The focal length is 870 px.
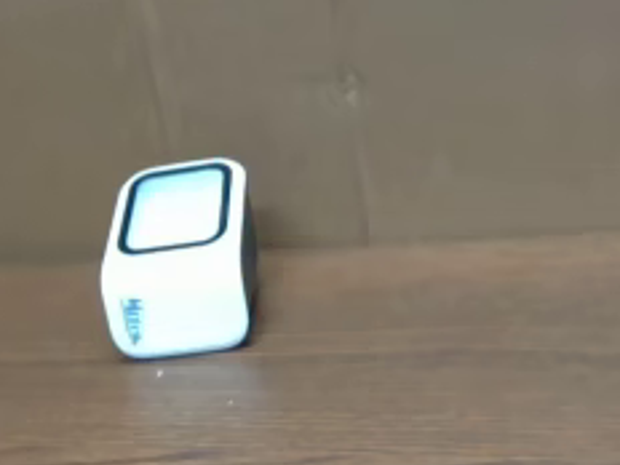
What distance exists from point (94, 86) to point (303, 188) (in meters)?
0.181

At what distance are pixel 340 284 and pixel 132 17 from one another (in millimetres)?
250

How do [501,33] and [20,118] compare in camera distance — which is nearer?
[501,33]

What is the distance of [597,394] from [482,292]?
13.3 cm

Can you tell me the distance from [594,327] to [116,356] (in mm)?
294

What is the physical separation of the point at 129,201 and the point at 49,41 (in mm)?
172

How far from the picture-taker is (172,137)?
26.49 inches

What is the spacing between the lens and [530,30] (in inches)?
22.37

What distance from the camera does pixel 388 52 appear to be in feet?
1.966

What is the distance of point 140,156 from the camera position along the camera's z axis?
687mm

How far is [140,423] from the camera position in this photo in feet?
1.565

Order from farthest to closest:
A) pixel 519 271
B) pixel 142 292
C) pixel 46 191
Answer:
pixel 46 191, pixel 519 271, pixel 142 292

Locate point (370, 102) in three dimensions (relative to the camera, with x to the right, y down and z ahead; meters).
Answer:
(0.041, -0.090, 0.618)

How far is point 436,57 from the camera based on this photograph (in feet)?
1.941

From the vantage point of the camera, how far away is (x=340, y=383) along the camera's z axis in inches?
18.98

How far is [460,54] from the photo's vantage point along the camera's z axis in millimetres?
587

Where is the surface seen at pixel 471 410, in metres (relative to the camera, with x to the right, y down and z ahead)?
(0.081, 0.090, 0.437)

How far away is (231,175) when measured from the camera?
58.6cm

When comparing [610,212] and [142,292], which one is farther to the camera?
[610,212]

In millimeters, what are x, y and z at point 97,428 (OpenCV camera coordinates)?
(-120, 111, 478)

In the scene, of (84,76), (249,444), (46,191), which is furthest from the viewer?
(46,191)

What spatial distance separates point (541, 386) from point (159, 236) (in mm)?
252

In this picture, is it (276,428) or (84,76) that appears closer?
(276,428)
